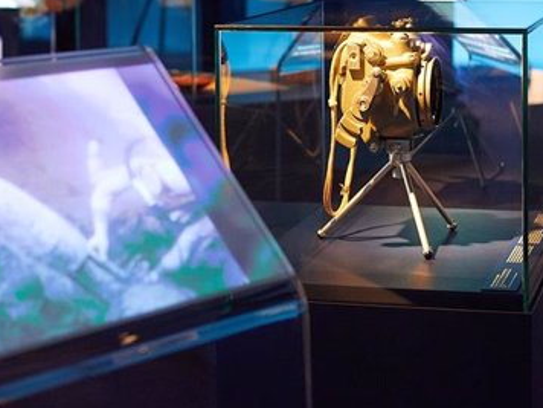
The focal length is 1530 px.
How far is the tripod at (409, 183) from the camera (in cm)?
314.6
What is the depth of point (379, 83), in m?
3.027
